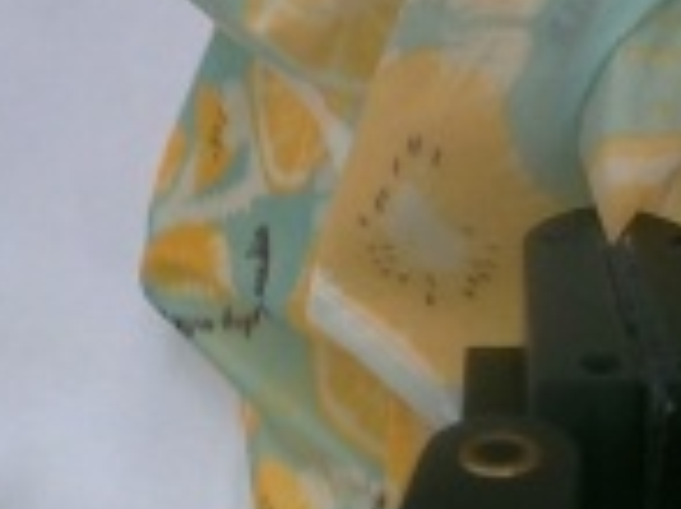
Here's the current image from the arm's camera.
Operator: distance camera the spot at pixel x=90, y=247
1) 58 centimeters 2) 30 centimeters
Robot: 2) 30 centimeters
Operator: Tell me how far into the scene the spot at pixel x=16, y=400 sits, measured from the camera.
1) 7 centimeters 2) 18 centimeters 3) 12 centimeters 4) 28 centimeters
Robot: 4) 28 centimeters
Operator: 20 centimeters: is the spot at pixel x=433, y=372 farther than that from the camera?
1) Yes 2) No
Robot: 2) No
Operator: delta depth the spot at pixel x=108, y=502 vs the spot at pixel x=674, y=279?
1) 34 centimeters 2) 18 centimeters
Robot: 2) 18 centimeters
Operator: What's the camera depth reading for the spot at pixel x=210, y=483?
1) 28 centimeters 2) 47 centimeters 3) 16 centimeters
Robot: 1) 28 centimeters
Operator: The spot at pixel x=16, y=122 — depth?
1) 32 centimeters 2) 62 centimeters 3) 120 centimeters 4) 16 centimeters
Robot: 1) 32 centimeters
